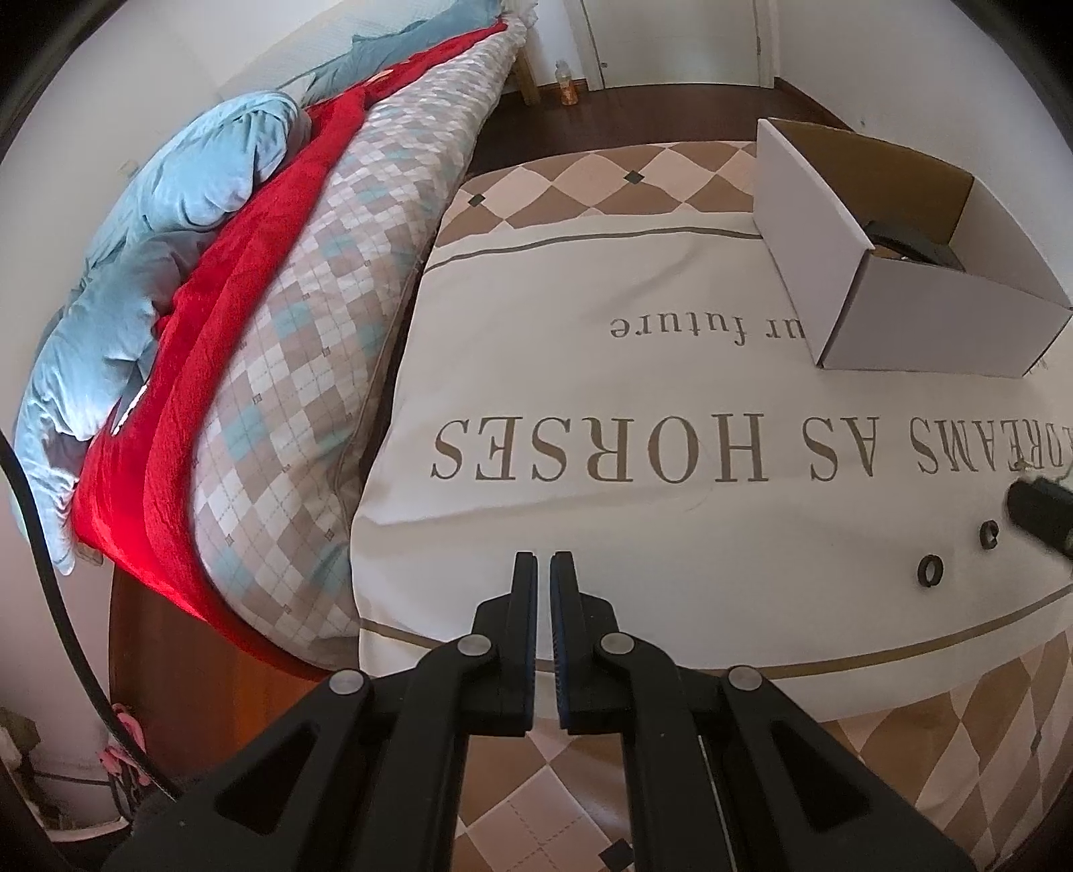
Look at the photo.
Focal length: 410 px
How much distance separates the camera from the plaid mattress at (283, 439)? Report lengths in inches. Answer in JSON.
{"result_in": 8.7}
